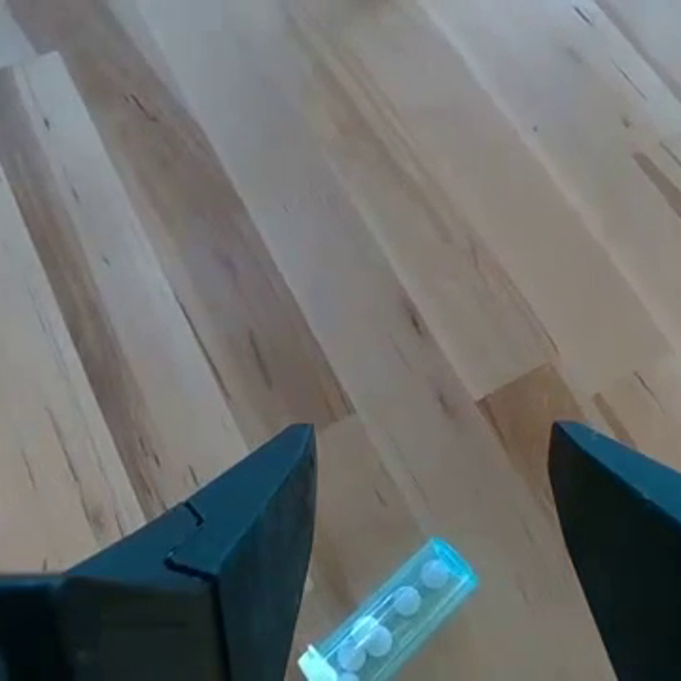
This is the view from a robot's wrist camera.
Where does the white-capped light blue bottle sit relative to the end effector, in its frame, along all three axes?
The fingertips need to go 1.4 cm left, 11.5 cm down and 6.4 cm forward.
